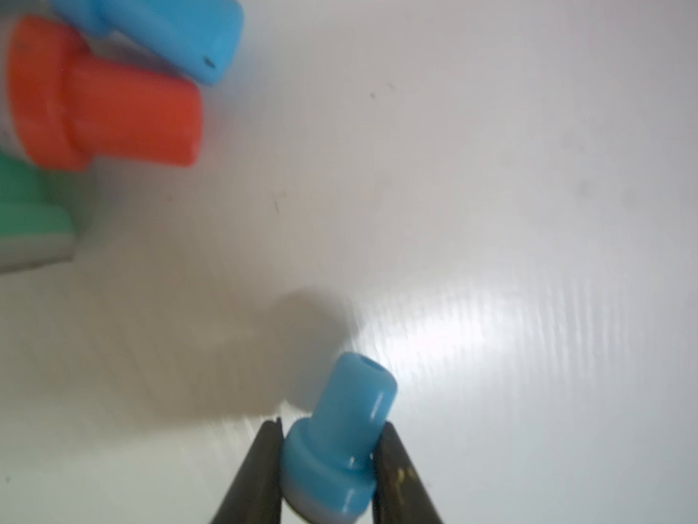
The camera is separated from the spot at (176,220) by 3 inches.
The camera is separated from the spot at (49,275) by 3 inches.
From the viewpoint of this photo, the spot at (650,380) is 5 inches away.
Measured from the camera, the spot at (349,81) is 3 inches away.
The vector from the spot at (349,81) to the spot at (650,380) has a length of 6 inches.
